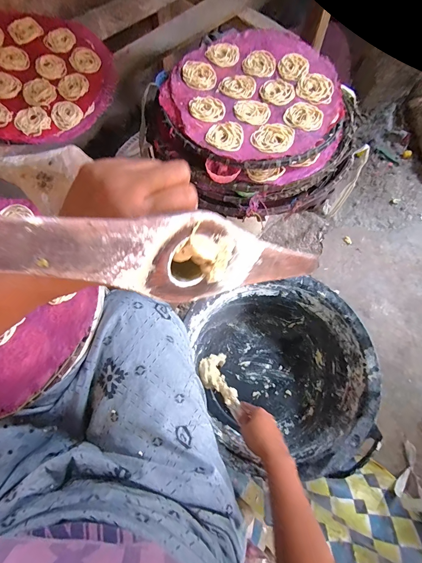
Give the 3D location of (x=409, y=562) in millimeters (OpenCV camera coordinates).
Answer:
(386, 544, 562)

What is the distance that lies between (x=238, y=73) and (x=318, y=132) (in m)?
0.222

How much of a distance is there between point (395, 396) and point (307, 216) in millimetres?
577

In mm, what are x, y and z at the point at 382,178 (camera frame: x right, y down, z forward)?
(605, -362, 1021)

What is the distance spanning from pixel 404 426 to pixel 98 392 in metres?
0.714

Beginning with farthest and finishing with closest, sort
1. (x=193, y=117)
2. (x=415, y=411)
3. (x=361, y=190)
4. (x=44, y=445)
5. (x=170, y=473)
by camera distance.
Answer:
(x=361, y=190) → (x=415, y=411) → (x=193, y=117) → (x=44, y=445) → (x=170, y=473)

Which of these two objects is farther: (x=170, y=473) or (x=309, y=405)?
(x=309, y=405)

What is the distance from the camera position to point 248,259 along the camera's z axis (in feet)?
0.763

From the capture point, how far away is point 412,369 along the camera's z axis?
29.97 inches

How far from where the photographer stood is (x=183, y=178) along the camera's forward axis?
19.2 cm

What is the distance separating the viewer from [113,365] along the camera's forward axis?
1.470ft

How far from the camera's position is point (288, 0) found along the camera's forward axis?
1.343 m

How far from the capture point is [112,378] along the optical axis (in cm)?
44.4

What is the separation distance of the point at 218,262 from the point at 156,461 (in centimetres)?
34.9

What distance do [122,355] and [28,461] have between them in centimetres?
21.1

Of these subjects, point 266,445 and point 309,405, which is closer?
point 266,445

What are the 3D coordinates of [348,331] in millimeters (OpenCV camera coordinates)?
(311, 114, 658)

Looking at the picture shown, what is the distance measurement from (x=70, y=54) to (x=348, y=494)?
1.181 m

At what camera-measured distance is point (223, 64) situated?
2.027 feet

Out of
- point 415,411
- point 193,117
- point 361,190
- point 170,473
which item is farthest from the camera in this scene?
point 361,190

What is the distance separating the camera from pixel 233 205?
1.839 feet

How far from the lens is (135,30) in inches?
32.83

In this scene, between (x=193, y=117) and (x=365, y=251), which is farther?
(x=365, y=251)
